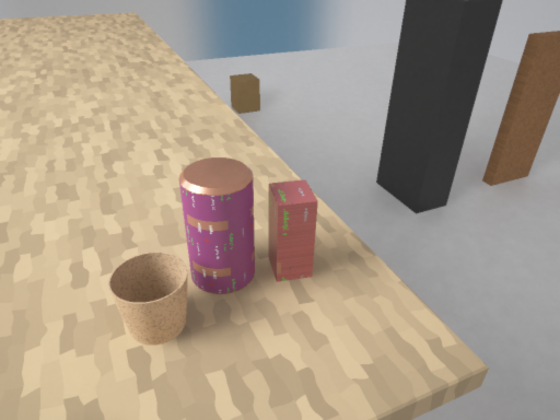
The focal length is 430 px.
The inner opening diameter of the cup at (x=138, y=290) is 6.2 cm.
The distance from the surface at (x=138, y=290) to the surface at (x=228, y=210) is 11.6 cm.
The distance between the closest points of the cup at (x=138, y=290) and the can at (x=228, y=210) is 2.0 cm.
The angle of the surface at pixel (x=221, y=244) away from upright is 0°.
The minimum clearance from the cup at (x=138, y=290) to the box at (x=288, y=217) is 9.0 cm.
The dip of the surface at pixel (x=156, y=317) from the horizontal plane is 83°.
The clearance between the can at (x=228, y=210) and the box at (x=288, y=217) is 1.9 cm.
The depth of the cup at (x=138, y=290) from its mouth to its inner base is 5.5 cm.
